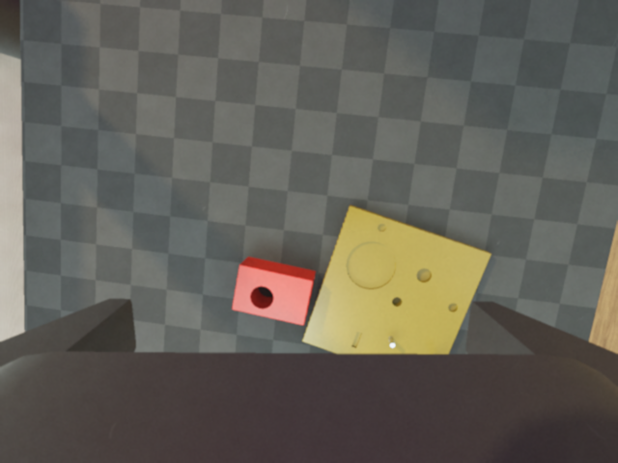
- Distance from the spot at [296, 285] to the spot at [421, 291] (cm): 12.7 centimeters
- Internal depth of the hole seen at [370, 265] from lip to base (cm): 0.3 centimeters
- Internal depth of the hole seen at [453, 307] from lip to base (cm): 0.5 centimeters
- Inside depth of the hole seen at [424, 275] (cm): 0.6 centimeters
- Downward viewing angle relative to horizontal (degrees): 79°
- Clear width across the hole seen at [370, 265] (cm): 5.0 centimeters
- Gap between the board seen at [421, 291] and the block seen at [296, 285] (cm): 0.5 centimeters
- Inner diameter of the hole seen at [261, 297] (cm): 2.4 centimeters
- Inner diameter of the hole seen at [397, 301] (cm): 1.0 centimeters
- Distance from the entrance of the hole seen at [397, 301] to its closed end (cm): 1.0 centimeters
